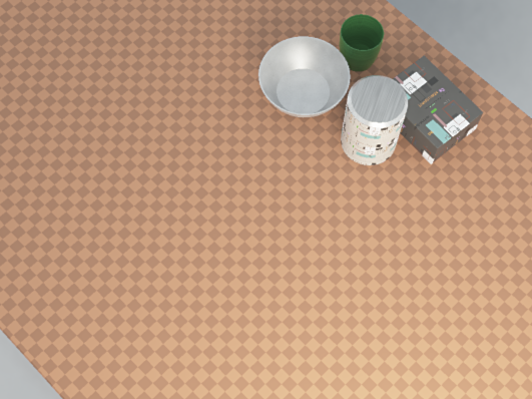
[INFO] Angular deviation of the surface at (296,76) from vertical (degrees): 90
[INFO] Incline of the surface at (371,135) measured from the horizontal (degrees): 90
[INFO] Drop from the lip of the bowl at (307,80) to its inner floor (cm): 4.0
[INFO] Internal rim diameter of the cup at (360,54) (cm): 5.6
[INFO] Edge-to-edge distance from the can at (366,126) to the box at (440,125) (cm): 0.5
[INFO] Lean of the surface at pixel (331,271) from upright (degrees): 90
